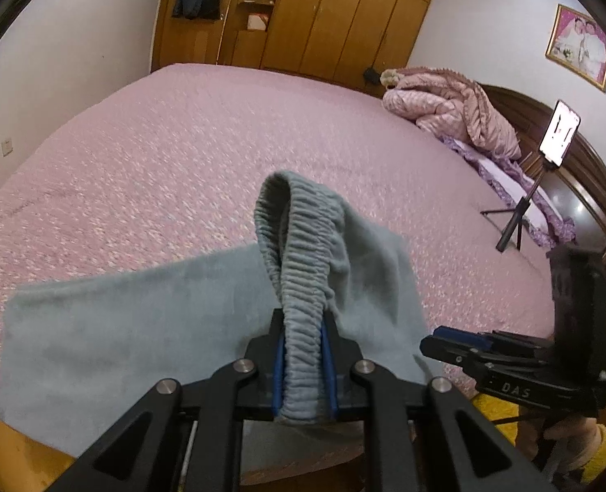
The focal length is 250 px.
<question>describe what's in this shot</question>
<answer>Black gripper jaws hold the ribbed part of a grey-green garment at the edge of a pink-covered bed, with another black gripper at right, a phone on a tripod, a bunched quilt and wooden cabinets behind.</answer>
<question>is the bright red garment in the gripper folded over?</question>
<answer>The garment in the gripper is grey-green, not bright red, and its ribbed edge is folded over.</answer>
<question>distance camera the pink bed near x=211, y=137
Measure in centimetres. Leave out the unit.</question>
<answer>37.8</answer>
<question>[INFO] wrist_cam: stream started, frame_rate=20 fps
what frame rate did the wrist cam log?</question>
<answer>The wrist cam logged 20 fps.</answer>
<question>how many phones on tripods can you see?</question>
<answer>There is one phone on a tripod.</answer>
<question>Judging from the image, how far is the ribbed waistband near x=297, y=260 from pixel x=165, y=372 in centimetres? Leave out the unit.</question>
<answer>12.2</answer>
